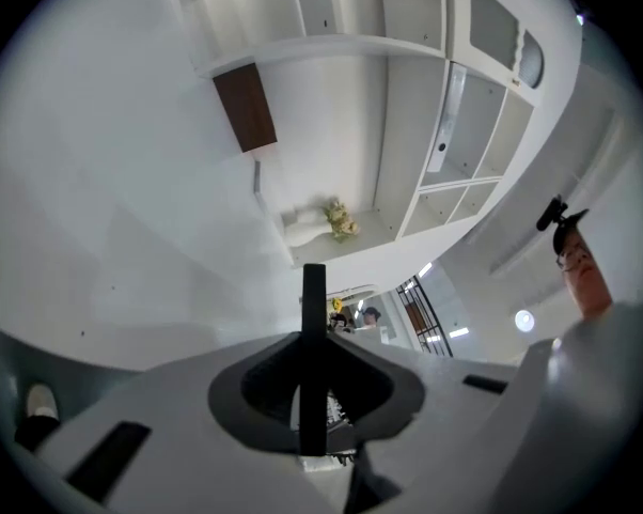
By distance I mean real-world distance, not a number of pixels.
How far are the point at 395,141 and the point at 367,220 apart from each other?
0.401 m

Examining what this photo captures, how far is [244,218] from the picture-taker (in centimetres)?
28.4

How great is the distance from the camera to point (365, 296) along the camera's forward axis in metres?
2.265

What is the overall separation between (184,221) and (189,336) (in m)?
0.102

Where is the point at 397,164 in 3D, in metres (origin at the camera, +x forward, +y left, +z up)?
(0.519, -0.286, 0.343)

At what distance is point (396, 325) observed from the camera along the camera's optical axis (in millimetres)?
3882

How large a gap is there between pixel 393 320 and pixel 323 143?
175.80 inches

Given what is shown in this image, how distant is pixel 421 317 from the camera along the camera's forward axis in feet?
13.081

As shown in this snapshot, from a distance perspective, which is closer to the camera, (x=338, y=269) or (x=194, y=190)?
(x=194, y=190)

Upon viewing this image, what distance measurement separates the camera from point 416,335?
365.3 centimetres

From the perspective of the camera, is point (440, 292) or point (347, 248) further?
point (440, 292)

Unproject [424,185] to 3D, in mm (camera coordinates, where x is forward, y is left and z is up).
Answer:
(482, -360, 247)

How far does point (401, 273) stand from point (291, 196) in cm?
177.0

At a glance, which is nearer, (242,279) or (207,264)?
(207,264)

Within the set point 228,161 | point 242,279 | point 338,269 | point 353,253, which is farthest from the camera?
point 338,269

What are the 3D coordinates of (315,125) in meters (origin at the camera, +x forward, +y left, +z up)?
(0.451, 0.016, 0.442)

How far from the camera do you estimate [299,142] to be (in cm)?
48.7

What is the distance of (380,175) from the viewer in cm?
66.6

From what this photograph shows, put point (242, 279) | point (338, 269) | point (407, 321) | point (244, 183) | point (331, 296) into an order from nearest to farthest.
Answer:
1. point (242, 279)
2. point (244, 183)
3. point (338, 269)
4. point (331, 296)
5. point (407, 321)

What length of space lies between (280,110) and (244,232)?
0.422 metres

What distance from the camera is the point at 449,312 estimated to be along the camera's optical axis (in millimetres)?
4192

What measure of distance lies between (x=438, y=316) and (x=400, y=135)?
5.596 metres

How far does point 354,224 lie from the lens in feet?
2.309
